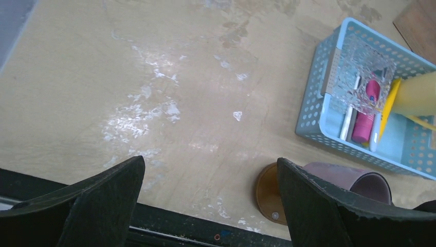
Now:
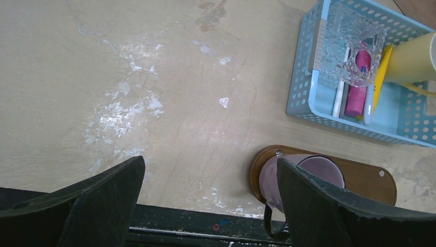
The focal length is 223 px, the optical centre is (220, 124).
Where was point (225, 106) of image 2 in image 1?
[238, 119]
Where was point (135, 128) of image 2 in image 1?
[152, 131]
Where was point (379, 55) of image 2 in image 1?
[388, 86]
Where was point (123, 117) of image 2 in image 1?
[141, 118]
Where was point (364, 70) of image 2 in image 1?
[372, 99]
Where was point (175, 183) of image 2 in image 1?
[183, 188]
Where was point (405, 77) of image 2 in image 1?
[411, 110]
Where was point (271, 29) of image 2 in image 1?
[287, 52]
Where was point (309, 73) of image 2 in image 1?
[321, 97]
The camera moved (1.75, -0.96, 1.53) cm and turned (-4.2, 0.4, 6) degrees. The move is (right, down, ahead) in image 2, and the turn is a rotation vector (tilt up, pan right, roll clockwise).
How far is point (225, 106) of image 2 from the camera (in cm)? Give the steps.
In image 1: (238, 119)
Lens distortion: small
Without the rotation = (238, 119) rotated by (4.2, -0.4, -6) degrees = (235, 101)
Shift in x = 235 - 225 = 10 px
Pixels from centre = 235 - 220 = 15 px
Depth = (focal length · move right - pixels from centre · move ahead) / shift = (223 · 1.75 - 15 · 1.53) / 10 = (390.25 - 22.95) / 10 = 367.3 / 10 = 36.7 cm
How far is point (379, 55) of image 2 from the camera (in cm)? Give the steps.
In image 1: (388, 86)
Lens distortion: small
Without the rotation = (388, 86) rotated by (4.2, -0.4, -6) degrees = (383, 52)
Shift in x = 383 - 379 = 4 px, too small to triangulate
Depth ≈ 35.4 cm
